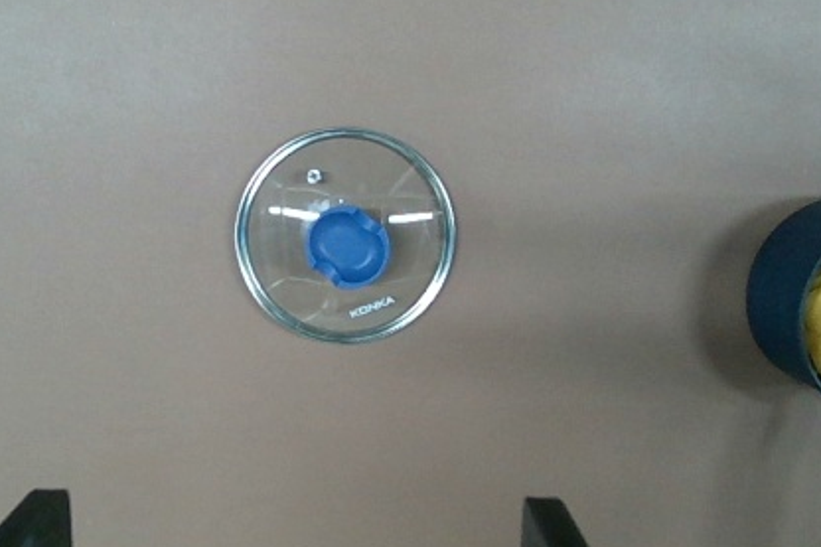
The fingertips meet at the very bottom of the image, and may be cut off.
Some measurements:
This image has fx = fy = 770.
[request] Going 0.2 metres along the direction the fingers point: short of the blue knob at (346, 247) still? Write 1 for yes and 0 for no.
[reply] 1
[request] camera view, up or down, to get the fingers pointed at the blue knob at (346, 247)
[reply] Up
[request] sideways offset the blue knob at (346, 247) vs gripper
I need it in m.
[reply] Right 0.010 metres
